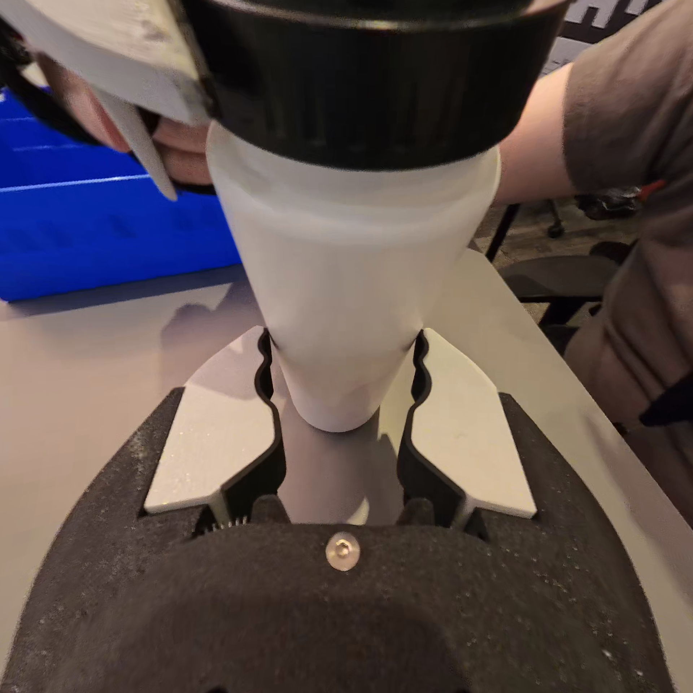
### Would you say the spot at pixel (428, 334) is behind the spot at pixel (326, 349), depth-wise, from the camera's view? Write 1 for yes and 0 for no.
1

### The spot at pixel (546, 238) is how far from the camera? Tell me briefly.
The spot at pixel (546, 238) is at a depth of 150.3 centimeters.

### Please tell me the depth of the spot at pixel (556, 209) as seen from the camera. Tell me briefly.
The estimated depth of the spot at pixel (556, 209) from the camera is 147.3 centimeters.

### Can you tell if the spot at pixel (61, 296) is more than 10 centimeters away from the camera? Write 1 for yes and 0 for no.
1

